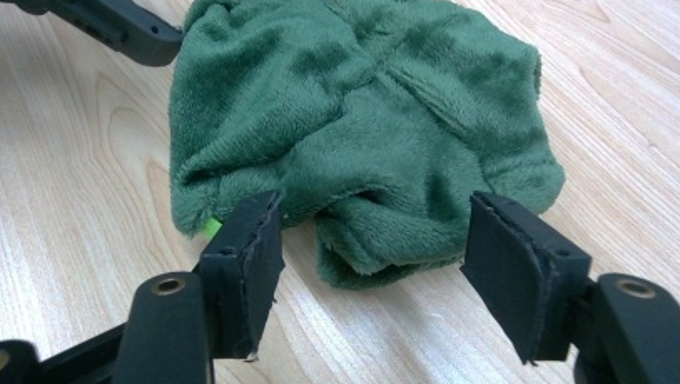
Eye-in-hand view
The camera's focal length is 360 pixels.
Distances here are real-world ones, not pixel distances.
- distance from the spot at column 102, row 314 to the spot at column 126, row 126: 9.6 centimeters
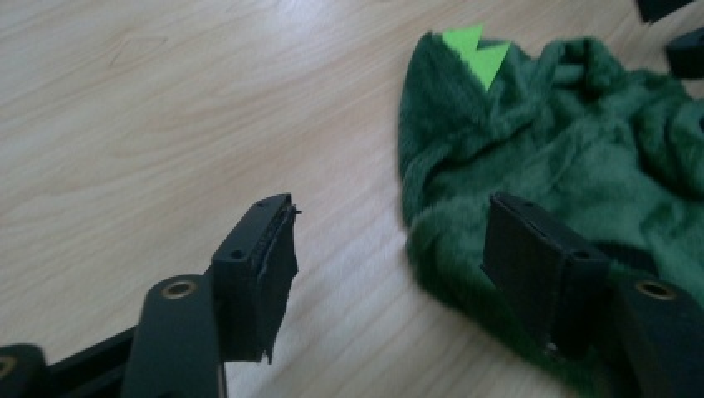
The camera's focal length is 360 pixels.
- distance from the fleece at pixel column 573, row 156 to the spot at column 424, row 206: 6.6 centimeters
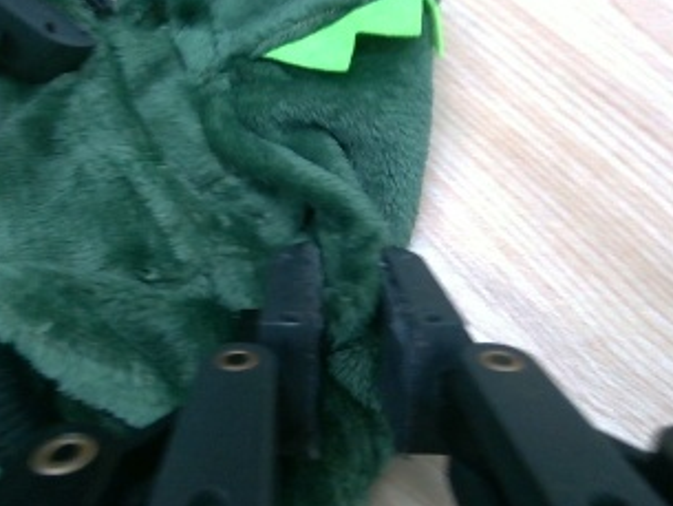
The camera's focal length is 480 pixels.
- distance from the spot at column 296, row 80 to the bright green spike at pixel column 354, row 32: 1.6 centimeters
